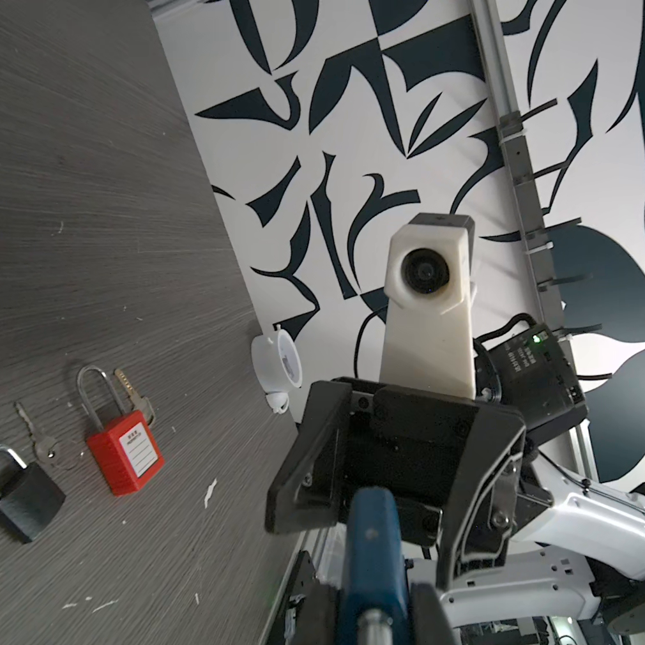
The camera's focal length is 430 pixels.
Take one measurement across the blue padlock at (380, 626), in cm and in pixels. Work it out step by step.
Physical size ~ 1.2 cm
Opposite edges: (338, 626), (410, 626)
Size in pixels = 410 - 338 = 72 px
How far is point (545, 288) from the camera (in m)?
0.66
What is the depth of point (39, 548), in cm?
24.6
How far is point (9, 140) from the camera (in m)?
0.30
